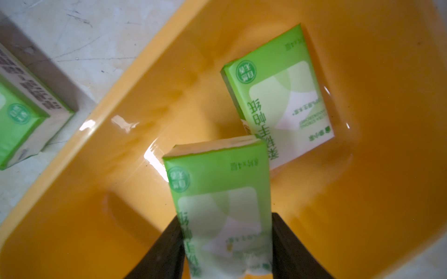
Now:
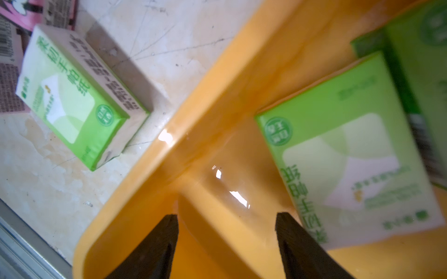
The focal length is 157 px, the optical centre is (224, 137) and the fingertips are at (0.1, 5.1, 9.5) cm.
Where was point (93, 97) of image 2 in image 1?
[3, 96]
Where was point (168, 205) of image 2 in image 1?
[96, 204]
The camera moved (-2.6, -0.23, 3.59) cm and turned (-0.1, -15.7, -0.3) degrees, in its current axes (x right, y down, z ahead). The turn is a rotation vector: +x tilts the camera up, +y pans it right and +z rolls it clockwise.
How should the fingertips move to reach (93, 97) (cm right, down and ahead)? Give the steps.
Same point in image 1: (3, 96)
Lens distortion: small
Without the rotation = (3, 96) rotated by (0.1, 15.7, 0.3) degrees = (97, 105)
Parallax in y = 105 - 97 = 8 px, too small to triangulate
Depth ~ 9.6 cm
Right of the camera ~ -8.1 cm
Down from the camera ~ -2.3 cm
Offset = (right, down, depth) - fingertips = (-8.1, -2.3, 9.6) - (0.1, 5.1, 9.5) = (-8.2, -7.4, 0.1) cm
Between the fingers? no
